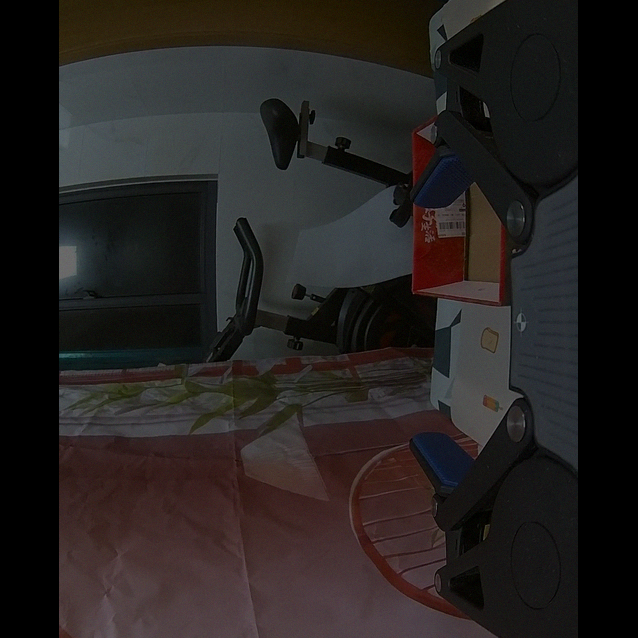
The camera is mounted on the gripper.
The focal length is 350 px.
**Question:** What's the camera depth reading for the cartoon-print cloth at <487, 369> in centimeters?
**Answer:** 58.6 cm

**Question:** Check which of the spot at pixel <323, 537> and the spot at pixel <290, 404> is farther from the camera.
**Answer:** the spot at pixel <290, 404>

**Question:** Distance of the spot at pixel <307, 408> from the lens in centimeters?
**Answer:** 75.5 cm

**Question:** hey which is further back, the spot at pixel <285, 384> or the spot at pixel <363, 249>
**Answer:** the spot at pixel <363, 249>

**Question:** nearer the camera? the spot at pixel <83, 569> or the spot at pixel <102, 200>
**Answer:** the spot at pixel <83, 569>

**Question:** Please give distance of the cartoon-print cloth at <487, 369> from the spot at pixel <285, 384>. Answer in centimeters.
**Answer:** 49.2 cm

